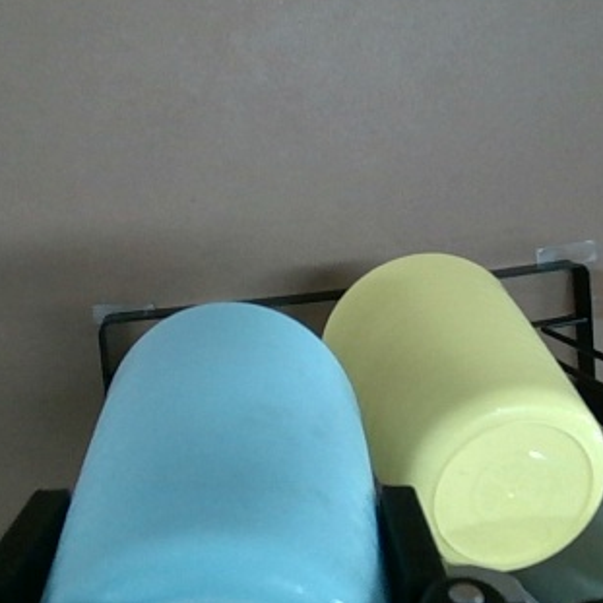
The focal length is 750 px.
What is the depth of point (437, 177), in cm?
35.4
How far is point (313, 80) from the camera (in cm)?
34.0
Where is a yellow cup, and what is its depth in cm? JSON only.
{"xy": [476, 421], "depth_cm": 18.9}
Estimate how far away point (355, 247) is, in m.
0.353
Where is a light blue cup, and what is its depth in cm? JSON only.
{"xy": [218, 565], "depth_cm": 10.4}
